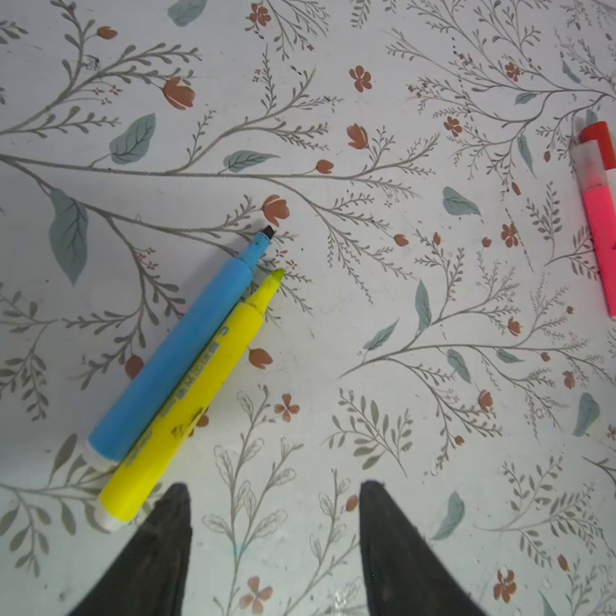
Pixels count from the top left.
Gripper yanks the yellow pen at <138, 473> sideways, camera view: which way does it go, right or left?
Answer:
Right
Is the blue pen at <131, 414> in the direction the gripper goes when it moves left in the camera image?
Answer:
Yes
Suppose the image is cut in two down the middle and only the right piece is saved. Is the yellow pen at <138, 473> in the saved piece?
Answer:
No
